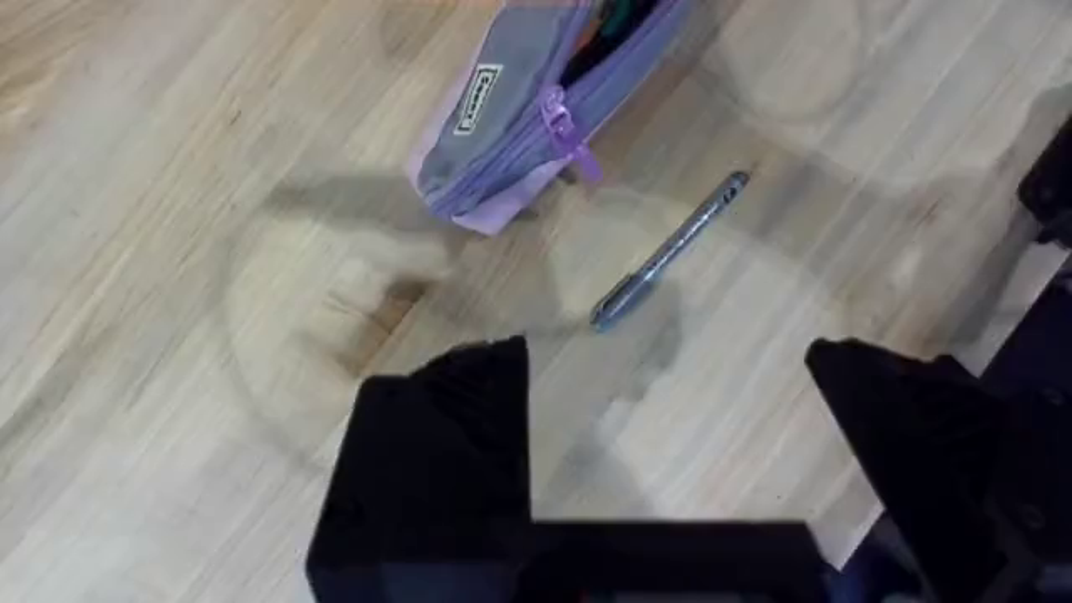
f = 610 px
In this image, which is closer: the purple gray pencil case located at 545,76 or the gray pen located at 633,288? the purple gray pencil case
